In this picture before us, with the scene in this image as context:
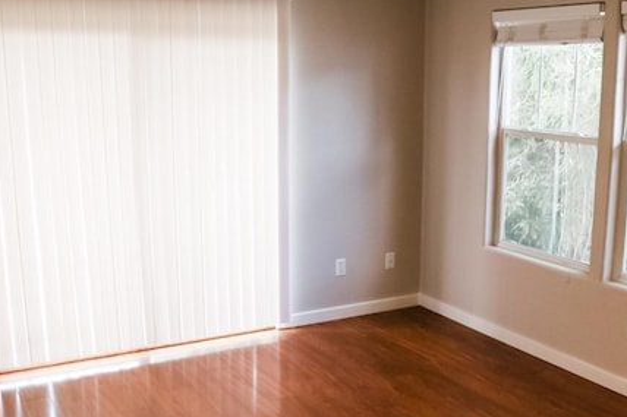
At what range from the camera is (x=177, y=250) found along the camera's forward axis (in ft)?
15.8

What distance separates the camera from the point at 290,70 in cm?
499

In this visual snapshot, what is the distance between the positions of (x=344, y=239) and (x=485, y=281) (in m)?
0.98

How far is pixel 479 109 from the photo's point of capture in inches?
196

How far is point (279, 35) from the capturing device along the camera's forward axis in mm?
4886

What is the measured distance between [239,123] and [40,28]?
3.95 feet

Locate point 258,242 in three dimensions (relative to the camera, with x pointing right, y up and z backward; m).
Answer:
(-0.34, -0.21, -5.03)

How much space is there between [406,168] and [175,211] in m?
1.65

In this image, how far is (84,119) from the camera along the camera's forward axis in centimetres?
446

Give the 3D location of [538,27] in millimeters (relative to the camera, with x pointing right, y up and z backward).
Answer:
(1274, 1030, -4480)

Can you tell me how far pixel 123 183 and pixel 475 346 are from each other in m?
2.31

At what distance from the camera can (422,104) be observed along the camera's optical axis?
548 cm

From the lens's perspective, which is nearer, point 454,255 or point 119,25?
point 119,25

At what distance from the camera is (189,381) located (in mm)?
4395

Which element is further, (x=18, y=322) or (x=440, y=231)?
(x=440, y=231)

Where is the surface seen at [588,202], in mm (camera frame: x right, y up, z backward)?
(1521, 33, -4340)

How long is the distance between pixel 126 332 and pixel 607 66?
307cm

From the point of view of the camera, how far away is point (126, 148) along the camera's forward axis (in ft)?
15.1

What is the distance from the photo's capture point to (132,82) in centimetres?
455

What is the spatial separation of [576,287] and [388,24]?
2110mm
